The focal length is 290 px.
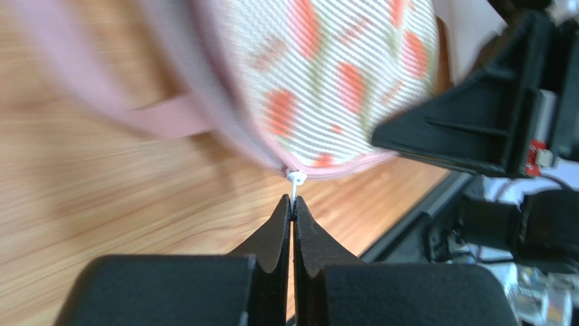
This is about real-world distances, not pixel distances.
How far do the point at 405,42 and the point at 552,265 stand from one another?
0.300 metres

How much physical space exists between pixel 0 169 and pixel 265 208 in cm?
12.5

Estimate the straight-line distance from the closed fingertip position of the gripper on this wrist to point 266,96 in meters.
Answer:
0.054

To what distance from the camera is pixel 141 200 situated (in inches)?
5.51

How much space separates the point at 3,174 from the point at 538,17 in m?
0.276

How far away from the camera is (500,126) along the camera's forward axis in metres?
0.178

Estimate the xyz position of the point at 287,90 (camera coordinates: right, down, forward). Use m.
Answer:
(-0.003, -0.035, 0.137)

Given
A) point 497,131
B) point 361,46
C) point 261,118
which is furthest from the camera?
point 497,131

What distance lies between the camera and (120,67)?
0.430ft

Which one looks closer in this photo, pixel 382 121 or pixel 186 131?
pixel 186 131

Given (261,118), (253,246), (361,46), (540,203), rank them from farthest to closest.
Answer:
(540,203)
(361,46)
(261,118)
(253,246)

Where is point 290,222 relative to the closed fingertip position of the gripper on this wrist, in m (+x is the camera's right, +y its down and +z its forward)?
(-0.001, 0.003, -0.037)

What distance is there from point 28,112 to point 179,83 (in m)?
0.061

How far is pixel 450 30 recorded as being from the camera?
32.6 centimetres

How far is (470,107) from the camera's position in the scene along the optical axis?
0.181 m

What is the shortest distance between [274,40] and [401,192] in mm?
232

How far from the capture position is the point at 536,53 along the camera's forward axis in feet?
0.563

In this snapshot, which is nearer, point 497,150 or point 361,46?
point 361,46

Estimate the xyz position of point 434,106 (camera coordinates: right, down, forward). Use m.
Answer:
(0.087, -0.037, 0.182)

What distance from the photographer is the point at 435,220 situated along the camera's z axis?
0.355 meters

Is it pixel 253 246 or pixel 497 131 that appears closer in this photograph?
pixel 253 246

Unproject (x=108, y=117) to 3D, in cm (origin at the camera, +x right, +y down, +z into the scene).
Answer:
(-8.2, -2.1, 12.9)

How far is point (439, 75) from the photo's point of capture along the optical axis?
35.0 centimetres

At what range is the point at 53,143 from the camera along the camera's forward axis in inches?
4.58

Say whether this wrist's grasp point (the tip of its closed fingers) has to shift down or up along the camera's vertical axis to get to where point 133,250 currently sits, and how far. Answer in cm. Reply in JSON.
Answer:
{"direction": "down", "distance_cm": 2.1}

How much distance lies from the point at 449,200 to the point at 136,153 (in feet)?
1.231

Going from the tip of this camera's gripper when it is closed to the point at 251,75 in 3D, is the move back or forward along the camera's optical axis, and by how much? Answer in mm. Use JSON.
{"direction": "back", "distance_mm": 22}
